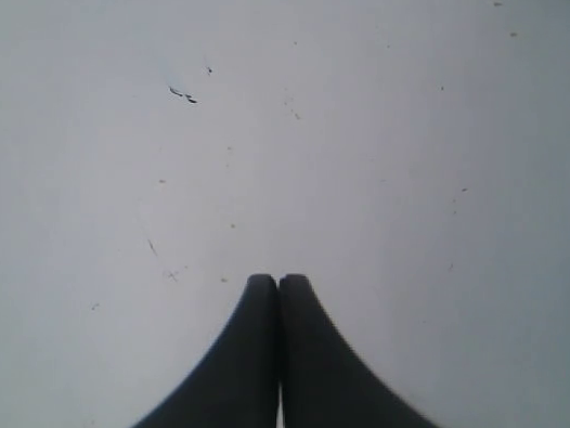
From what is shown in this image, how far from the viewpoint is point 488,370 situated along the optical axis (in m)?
0.22

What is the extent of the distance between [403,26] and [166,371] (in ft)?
0.60

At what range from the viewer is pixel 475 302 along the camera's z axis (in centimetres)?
22.5

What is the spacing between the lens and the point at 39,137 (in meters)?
0.24

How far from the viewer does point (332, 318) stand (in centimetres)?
22.8

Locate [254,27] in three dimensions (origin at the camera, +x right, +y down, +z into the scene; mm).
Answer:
(-14, -85, 238)

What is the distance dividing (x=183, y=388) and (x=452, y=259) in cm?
17.2

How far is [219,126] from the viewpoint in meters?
0.24

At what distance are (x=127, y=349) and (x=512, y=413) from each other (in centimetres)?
15.8

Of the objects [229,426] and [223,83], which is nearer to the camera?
[229,426]

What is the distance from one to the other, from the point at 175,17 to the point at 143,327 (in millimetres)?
140

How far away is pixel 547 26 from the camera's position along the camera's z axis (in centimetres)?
23.1

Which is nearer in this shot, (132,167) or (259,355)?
(259,355)

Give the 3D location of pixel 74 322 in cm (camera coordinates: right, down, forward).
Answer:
(-9.1, 4.7, 23.4)

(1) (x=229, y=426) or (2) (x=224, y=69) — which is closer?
(1) (x=229, y=426)

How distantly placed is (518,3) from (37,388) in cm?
26.6

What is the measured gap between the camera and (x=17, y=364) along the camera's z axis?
0.23 meters

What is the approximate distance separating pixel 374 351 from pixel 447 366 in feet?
0.10

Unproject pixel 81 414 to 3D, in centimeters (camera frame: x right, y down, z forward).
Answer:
(-8.6, 8.4, 23.2)

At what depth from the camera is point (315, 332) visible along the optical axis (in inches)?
3.61

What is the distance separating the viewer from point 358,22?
236 millimetres
